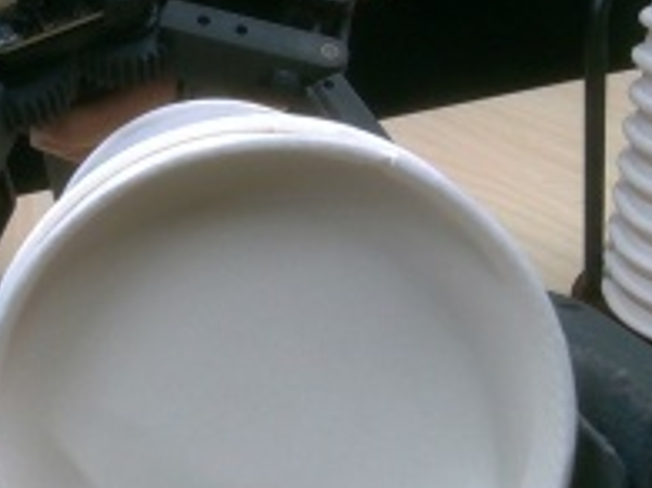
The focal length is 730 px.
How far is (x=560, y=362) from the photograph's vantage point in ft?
0.268

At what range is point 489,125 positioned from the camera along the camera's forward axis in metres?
0.510

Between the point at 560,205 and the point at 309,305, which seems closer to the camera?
the point at 309,305

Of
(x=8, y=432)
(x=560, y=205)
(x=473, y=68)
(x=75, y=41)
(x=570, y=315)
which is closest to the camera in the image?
(x=8, y=432)

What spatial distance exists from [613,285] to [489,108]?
28.5 cm

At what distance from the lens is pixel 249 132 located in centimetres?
7.4

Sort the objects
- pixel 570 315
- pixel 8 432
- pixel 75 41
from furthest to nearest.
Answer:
pixel 75 41, pixel 570 315, pixel 8 432

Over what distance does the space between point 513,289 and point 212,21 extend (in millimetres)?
125

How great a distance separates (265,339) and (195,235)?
14mm

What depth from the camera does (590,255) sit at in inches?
11.42

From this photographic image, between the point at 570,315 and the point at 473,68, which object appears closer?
the point at 570,315

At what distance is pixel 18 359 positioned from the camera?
0.072 m

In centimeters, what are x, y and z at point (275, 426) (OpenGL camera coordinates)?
(-0.6, -2.0, -8.0)

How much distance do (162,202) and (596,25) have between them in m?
0.221

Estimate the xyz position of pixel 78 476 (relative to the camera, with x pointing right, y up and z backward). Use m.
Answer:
(-0.027, -0.025, -0.075)

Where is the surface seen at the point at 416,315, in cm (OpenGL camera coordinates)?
(0.9, -0.8, -8.3)

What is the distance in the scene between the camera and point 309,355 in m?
0.080

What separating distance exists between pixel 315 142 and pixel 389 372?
2.7cm

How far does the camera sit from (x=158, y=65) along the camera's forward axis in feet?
0.603

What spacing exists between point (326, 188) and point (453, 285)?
18 millimetres

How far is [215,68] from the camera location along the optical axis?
18.3cm

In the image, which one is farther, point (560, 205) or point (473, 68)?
point (473, 68)

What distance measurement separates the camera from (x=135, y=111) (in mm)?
197
